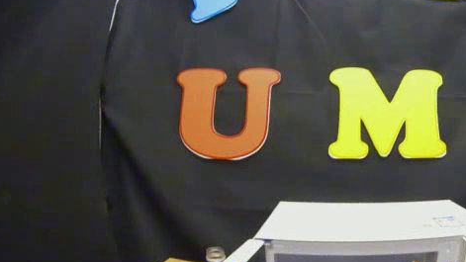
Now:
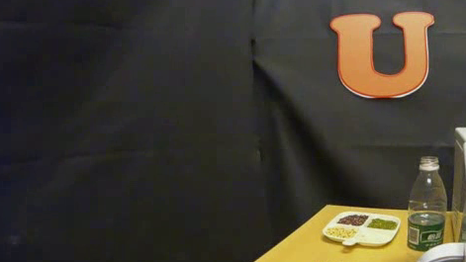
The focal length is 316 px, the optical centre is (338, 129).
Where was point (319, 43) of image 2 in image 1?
[165, 97]
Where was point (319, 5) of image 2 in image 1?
[170, 54]
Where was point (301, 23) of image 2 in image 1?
[151, 72]
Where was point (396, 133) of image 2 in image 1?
[233, 196]
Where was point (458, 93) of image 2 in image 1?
[298, 157]
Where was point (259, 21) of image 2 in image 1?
[114, 66]
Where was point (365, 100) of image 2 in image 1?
[203, 160]
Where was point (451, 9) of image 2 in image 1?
[303, 65]
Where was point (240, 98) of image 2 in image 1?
[87, 149]
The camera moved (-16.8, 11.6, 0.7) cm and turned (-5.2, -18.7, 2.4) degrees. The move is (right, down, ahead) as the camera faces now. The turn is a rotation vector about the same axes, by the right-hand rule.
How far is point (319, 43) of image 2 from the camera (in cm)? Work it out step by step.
Match in image 1: (165, 97)
Lens distortion: too large to triangulate
Estimated depth ≈ 90.2 cm
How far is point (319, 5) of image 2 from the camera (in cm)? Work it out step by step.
Match in image 1: (170, 54)
Lens distortion: too large to triangulate
Estimated depth ≈ 90.5 cm
